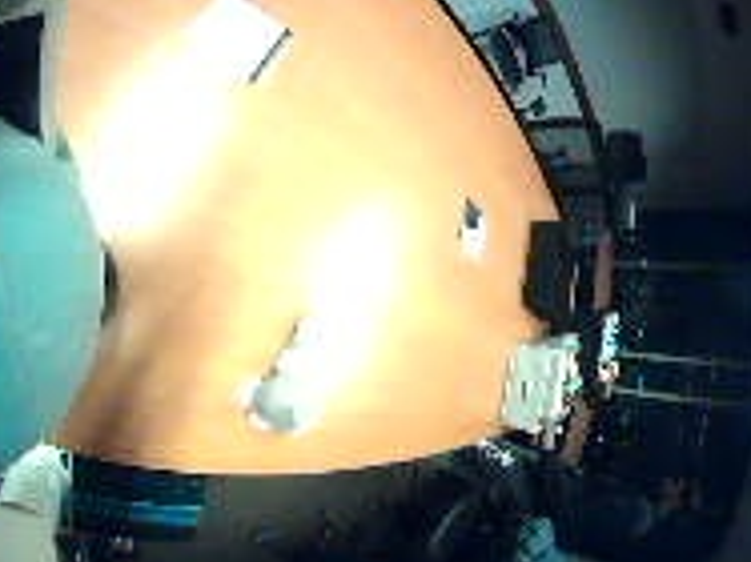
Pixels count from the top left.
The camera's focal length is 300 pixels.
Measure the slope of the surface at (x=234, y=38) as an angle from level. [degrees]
1 deg
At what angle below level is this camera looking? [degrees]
46 deg
